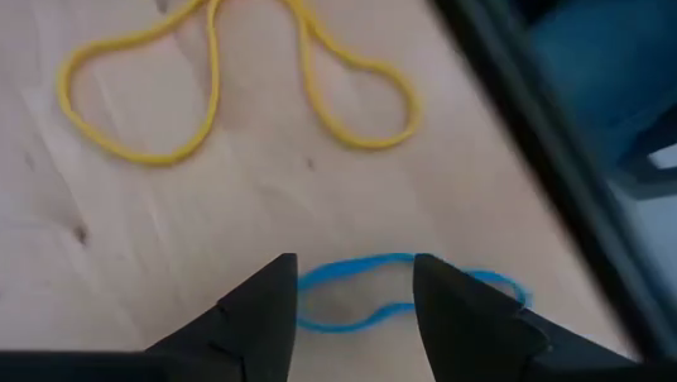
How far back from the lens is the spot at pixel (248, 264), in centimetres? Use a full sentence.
The z-distance from the camera to the spot at pixel (248, 264) is 12.1 centimetres.
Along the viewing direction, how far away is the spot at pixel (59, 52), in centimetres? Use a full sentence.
From the viewpoint of this photo, the spot at pixel (59, 52) is 11.9 centimetres away.
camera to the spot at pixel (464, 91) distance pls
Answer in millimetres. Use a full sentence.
The spot at pixel (464, 91) has a depth from the camera of 158 millimetres.
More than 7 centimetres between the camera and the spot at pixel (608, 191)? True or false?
true
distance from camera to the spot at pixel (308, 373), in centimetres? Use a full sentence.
From where the picture was taken, the spot at pixel (308, 373) is about 12.0 centimetres away.
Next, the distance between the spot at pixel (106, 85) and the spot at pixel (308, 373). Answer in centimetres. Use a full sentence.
The vector from the spot at pixel (106, 85) to the spot at pixel (308, 373) has a length of 10.6 centimetres.
